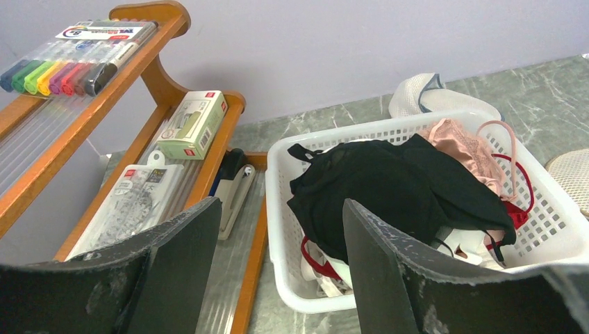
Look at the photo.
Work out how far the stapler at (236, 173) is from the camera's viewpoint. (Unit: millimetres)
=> About 508 mm from the camera.
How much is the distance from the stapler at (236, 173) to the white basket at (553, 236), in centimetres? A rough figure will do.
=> Best guess: 44 cm.
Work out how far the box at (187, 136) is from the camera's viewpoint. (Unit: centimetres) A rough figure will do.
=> Roughly 38 cm.
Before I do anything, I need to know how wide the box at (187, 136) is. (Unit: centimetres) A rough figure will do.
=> 6 cm wide.
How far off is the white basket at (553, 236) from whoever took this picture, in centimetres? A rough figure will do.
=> It's roughly 35 cm from the lens.
